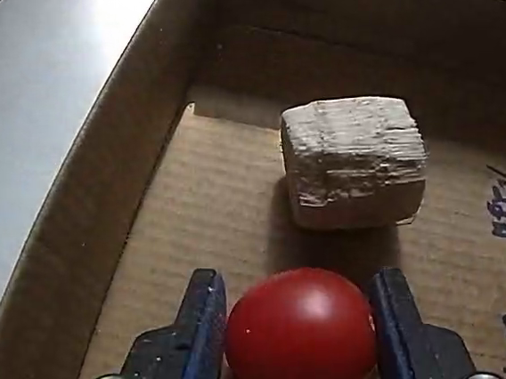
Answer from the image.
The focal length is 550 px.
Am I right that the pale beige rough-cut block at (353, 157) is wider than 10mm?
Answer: yes
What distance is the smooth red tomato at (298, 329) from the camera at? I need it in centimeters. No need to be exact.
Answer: 10cm
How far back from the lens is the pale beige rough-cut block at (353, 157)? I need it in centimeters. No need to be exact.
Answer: 12cm
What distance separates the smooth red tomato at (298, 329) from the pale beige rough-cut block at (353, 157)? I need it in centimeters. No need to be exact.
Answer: 4cm
